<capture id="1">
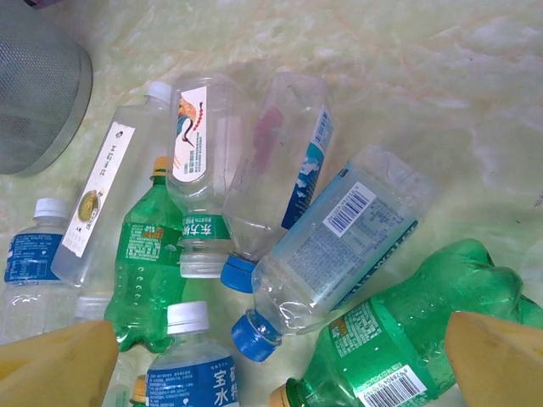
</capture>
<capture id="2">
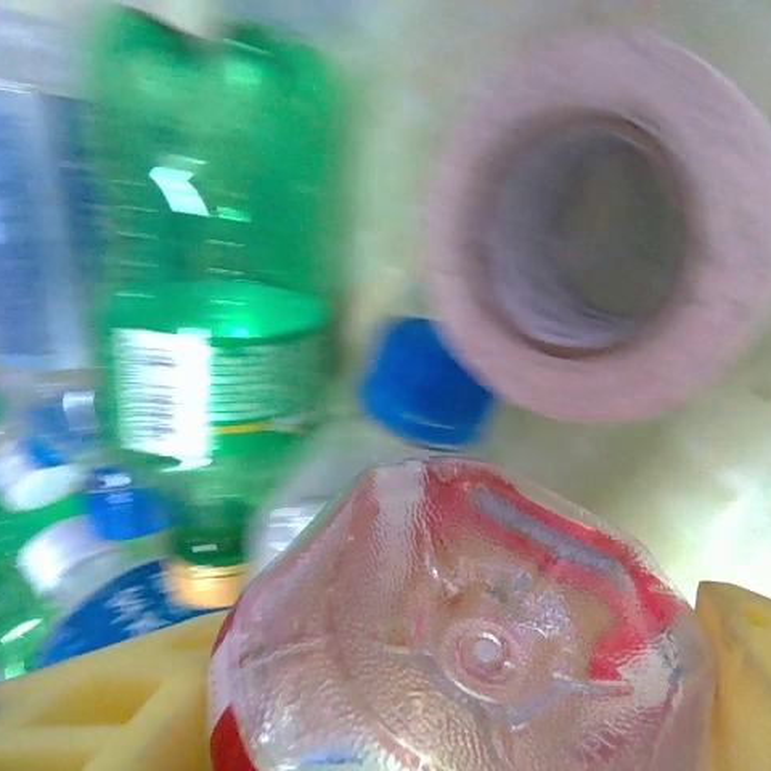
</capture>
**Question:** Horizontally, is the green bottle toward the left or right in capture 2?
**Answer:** Left.

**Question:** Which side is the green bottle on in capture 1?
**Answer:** Left.

